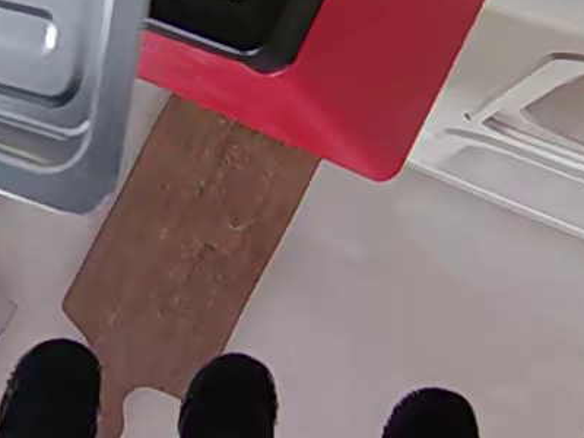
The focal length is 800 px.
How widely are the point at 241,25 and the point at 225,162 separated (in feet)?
1.17

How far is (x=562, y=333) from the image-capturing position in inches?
19.98

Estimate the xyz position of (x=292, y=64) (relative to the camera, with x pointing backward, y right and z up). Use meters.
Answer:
(-0.259, 0.000, 0.050)

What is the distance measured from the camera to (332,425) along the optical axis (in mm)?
545

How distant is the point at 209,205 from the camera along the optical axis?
599 millimetres

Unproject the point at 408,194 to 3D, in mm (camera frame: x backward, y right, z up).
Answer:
(-561, 78, 18)

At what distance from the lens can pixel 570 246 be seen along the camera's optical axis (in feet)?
1.69

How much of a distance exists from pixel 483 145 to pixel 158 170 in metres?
0.24

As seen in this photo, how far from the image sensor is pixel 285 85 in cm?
27.5

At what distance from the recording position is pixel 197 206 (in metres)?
0.60

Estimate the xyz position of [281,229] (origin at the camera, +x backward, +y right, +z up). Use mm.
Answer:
(-586, -10, -7)

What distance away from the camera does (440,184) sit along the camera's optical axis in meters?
0.55

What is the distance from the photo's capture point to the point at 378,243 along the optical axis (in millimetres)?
561

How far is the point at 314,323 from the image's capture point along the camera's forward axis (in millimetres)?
566
